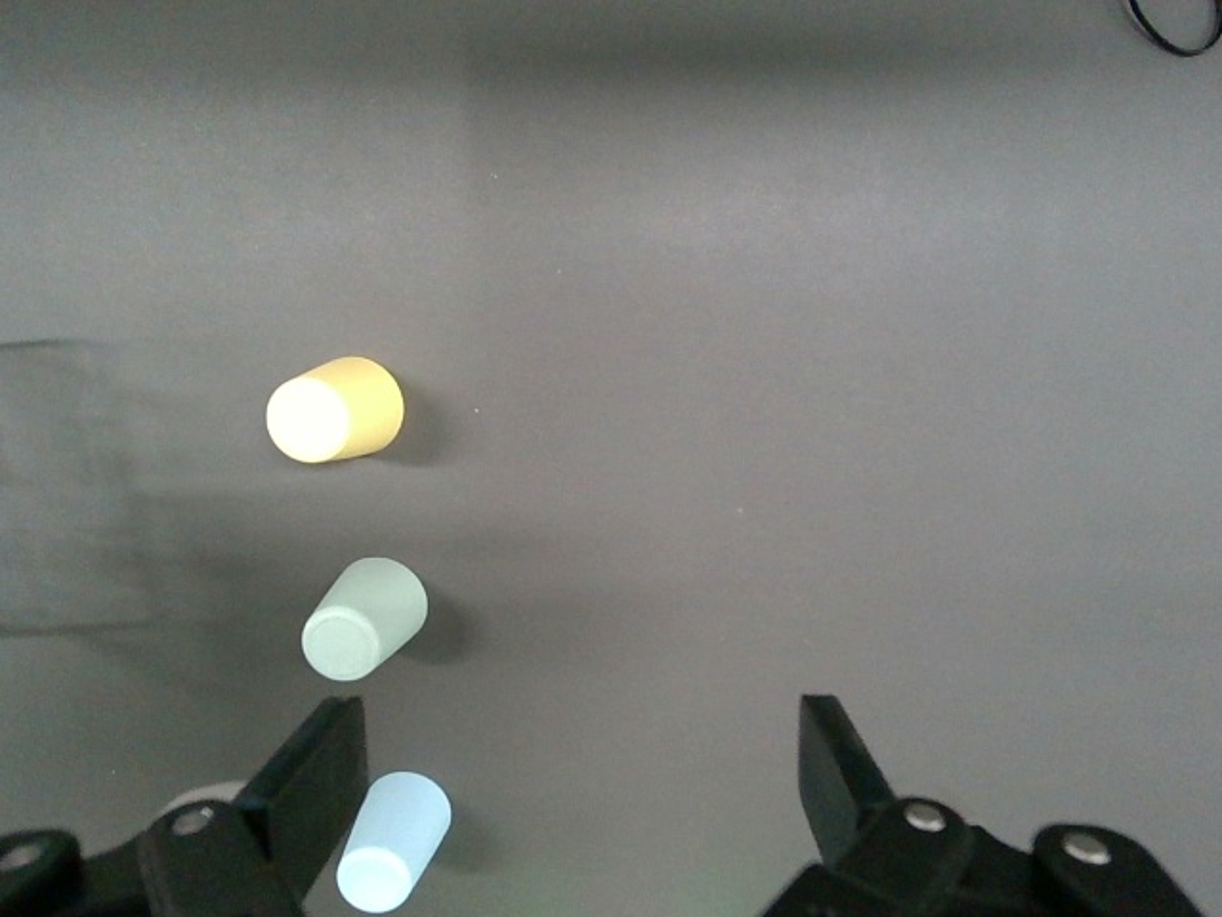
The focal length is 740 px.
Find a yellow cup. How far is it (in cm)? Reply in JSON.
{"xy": [337, 411], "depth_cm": 48.7}
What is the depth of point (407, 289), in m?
0.55
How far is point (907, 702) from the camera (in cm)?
60.4
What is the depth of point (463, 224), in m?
0.54
